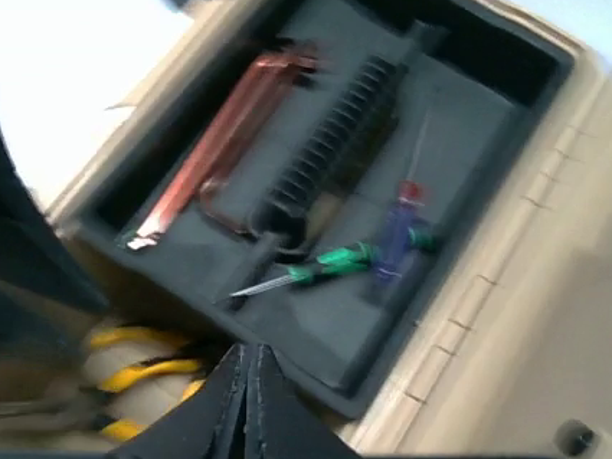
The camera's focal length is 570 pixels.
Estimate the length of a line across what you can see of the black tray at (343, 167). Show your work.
Physical size: about 19.4 cm
Opposite edges: (194, 77), (465, 241)
Apparent size = sqrt((465 - 194)^2 + (241 - 77)^2) = 317 px
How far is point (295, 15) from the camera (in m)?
0.399
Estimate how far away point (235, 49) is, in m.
0.355
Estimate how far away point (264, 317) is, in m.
0.359
